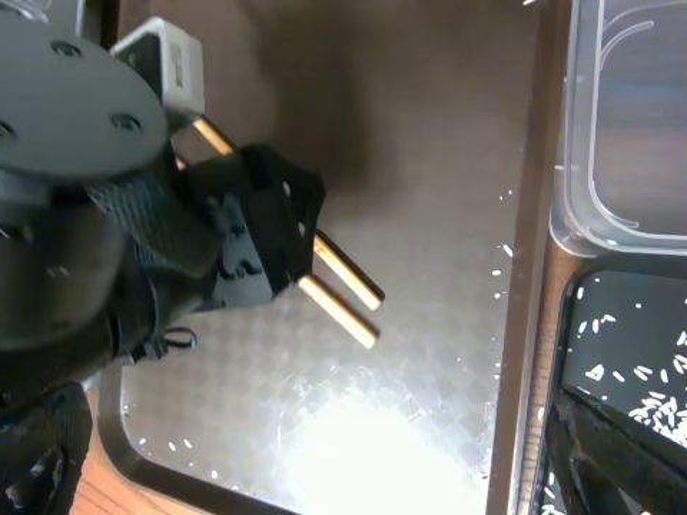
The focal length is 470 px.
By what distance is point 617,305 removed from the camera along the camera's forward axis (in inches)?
9.48

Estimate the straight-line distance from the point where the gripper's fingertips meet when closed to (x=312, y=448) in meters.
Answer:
0.22

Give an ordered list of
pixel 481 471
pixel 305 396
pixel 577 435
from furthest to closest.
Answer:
pixel 305 396 > pixel 481 471 > pixel 577 435

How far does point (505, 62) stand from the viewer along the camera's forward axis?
0.26 metres

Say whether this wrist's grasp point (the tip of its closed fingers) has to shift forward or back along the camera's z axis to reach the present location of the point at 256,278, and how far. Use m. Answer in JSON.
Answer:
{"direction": "forward", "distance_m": 0.099}

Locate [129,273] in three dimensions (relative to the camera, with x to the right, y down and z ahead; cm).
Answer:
(-7.8, 0.6, 16.5)

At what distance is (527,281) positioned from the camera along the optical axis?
25.4 cm

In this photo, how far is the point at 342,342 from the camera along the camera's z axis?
0.29 metres

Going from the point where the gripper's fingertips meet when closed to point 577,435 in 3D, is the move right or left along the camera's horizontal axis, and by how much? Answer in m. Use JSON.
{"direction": "right", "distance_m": 0.049}

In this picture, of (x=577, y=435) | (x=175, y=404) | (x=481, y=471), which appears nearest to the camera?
(x=577, y=435)

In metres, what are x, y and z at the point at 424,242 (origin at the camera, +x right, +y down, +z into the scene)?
(0.046, -0.009, 0.273)

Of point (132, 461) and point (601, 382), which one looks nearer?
point (601, 382)

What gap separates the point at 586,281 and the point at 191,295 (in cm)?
19.5

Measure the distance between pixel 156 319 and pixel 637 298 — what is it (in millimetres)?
226

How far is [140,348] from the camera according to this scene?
0.586 ft

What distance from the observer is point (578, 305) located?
247 mm

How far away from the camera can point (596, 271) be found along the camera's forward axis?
24.4 cm

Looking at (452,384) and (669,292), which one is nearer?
(669,292)

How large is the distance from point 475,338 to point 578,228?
0.08 metres

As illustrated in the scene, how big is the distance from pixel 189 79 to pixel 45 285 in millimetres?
137

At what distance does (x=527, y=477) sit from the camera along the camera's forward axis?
25.2 centimetres

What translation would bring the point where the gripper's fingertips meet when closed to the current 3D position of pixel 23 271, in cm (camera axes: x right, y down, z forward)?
(-5.9, -3.2, -0.4)

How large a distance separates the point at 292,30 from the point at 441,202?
0.490 ft

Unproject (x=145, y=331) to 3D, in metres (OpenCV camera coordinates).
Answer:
(-0.075, 0.028, 0.169)

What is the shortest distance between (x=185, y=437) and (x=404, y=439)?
0.16m

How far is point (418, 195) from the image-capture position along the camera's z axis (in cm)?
27.4

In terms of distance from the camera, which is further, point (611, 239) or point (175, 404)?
point (175, 404)
